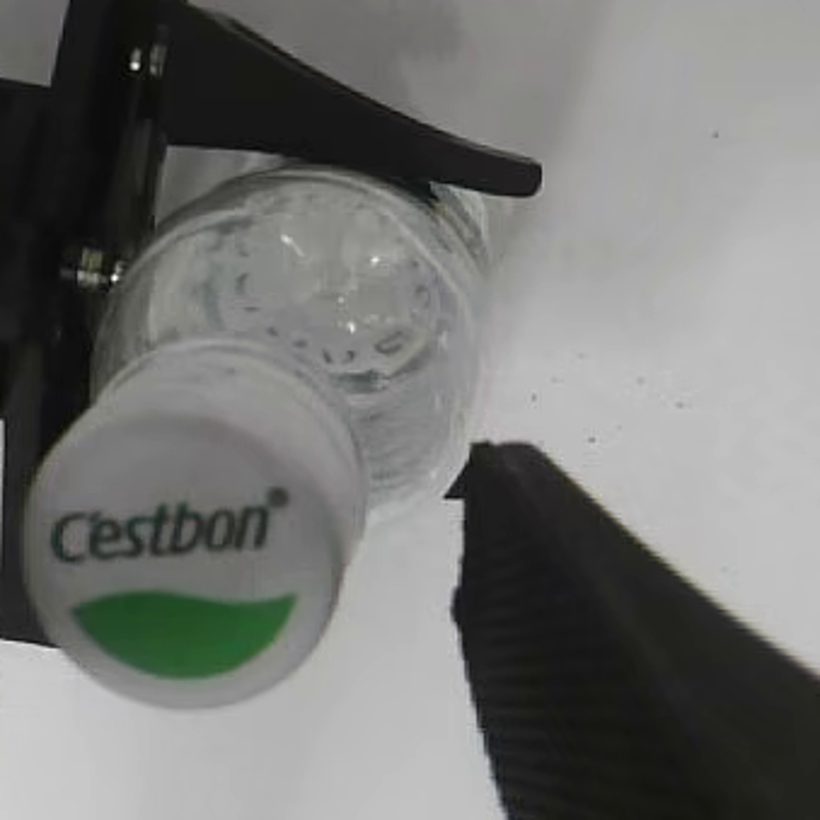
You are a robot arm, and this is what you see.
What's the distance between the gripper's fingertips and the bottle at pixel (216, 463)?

The fingertips are 4.5 centimeters from the bottle at pixel (216, 463).

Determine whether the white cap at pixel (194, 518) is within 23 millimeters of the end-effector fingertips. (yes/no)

No

